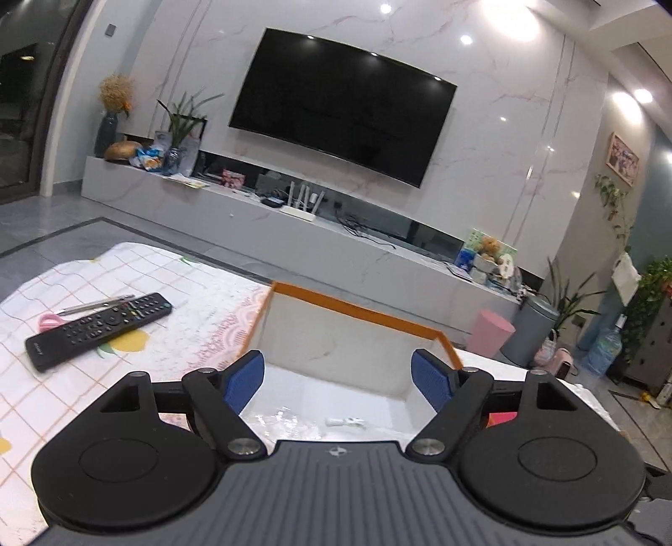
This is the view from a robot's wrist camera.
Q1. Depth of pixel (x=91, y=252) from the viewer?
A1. Its depth is about 111.7 cm.

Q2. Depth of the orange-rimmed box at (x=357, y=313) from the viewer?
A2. Its depth is about 35.5 cm.

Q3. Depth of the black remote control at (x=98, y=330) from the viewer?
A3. Its depth is about 27.9 cm.

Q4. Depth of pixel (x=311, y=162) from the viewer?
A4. Its depth is about 173.0 cm.

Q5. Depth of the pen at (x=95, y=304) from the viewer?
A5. Its depth is about 32.4 cm.

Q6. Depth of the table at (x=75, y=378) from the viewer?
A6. Its depth is about 22.4 cm.

